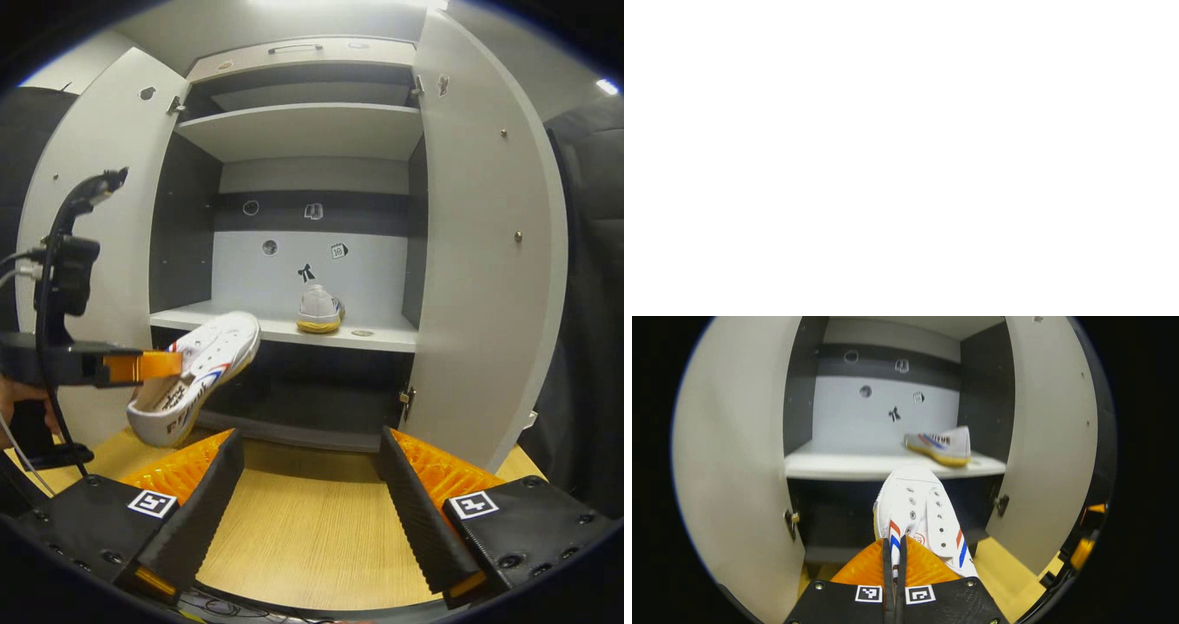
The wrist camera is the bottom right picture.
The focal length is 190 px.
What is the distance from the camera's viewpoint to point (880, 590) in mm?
74

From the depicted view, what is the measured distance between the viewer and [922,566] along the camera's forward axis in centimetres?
9.9

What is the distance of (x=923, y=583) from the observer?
0.270 ft

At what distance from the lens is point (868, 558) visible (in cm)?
10.5

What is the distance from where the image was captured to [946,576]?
0.089m

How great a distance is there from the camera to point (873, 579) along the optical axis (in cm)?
8.6

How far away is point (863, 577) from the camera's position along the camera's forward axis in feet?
0.283

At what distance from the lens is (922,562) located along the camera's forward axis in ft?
0.339
